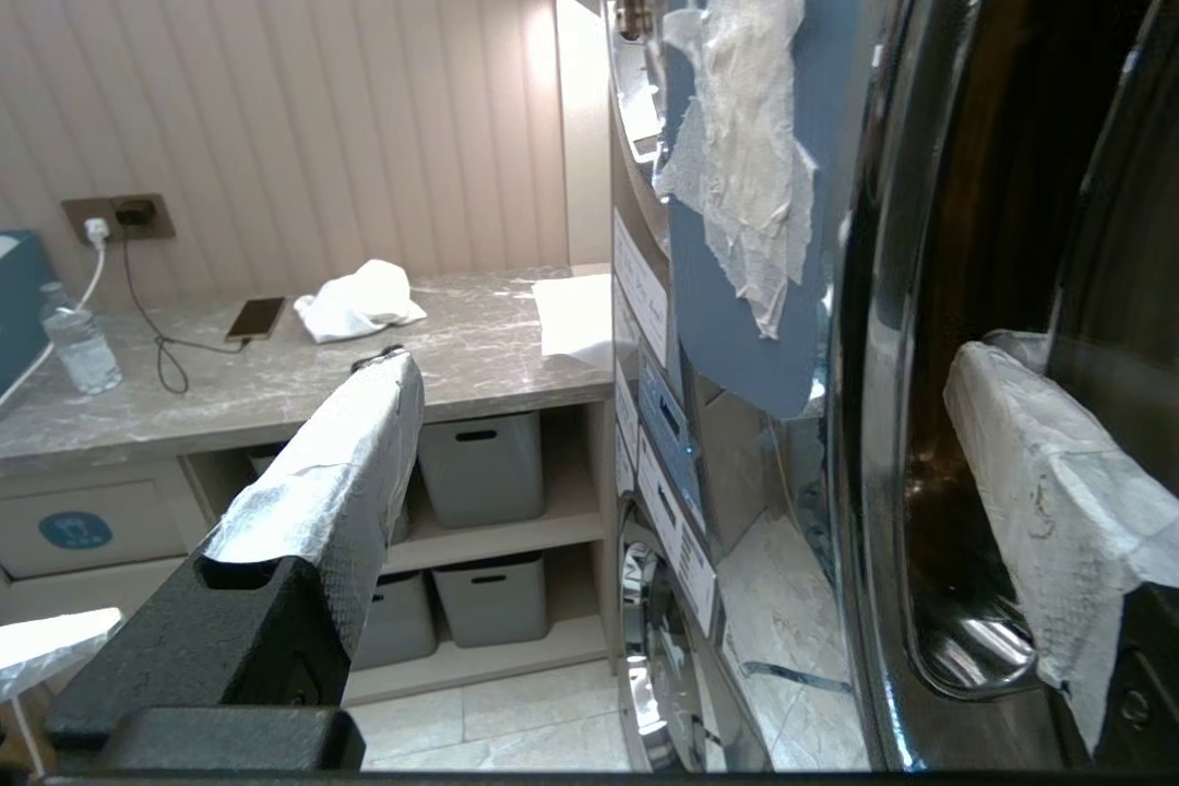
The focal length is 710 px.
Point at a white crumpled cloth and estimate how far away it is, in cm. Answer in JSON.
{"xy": [358, 300], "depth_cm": 137.4}
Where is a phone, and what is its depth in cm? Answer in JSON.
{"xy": [255, 317], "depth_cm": 143.9}
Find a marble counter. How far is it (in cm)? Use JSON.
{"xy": [255, 382], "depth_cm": 124.8}
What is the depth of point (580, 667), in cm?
172.8
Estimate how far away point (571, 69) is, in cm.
138.5
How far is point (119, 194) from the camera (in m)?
1.359
